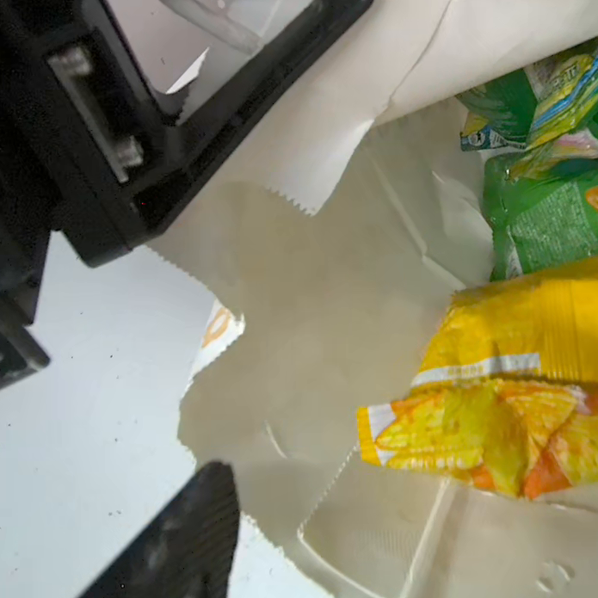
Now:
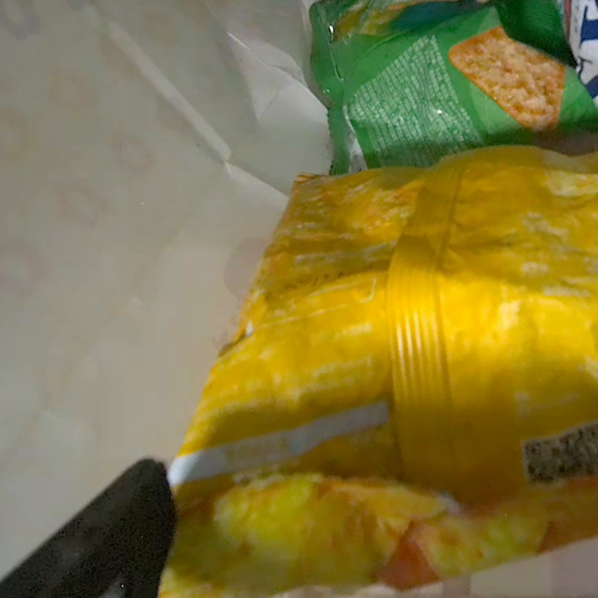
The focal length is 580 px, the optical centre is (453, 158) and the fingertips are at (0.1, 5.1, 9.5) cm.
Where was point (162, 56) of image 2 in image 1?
[395, 181]
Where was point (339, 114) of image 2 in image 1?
[502, 232]
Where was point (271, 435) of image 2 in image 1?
[472, 364]
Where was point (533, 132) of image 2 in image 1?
out of view
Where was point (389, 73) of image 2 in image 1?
[542, 205]
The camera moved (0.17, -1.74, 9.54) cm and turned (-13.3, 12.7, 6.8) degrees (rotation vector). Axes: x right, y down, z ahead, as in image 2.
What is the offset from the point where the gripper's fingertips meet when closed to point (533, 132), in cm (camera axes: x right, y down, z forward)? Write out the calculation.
Same point in image 1: out of view, so can't triangulate
Depth ≈ 20.0 cm
Right of the camera = (x - centre x) × depth / focal length = (533 - 453) × 20.0 / 580 = 2.8 cm
Down from the camera = (y - centre y) × depth / focal length = (132 - 158) × 20.0 / 580 = -0.9 cm
Offset = (right, down, depth) - fingertips = (2.8, -0.9, 20.0) - (0.1, 5.1, 9.5) = (2.7, -6.0, 10.5) cm
Would closing now pinch that exact spot? no
